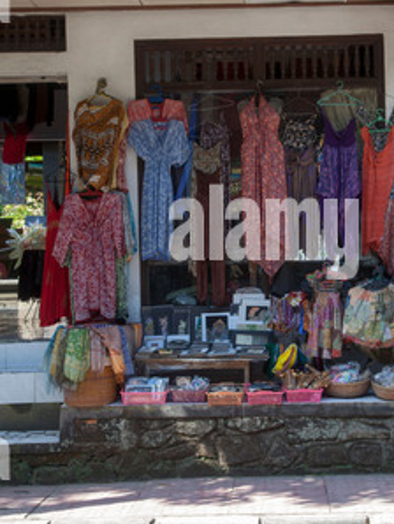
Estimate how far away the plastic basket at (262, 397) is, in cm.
723.0
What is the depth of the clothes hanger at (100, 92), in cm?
797.3
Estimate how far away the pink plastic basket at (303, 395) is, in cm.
727.0
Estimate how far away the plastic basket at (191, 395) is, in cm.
735.9
